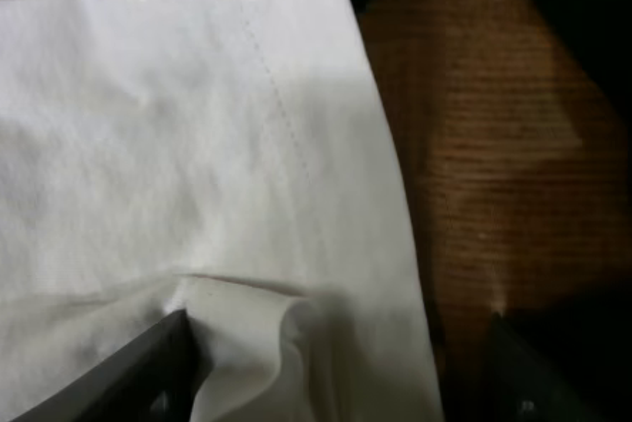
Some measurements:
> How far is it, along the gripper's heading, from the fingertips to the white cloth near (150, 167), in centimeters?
1.7 centimeters
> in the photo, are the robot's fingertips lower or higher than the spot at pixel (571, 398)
higher
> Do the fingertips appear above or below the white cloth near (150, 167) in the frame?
below
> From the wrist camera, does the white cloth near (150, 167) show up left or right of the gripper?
left
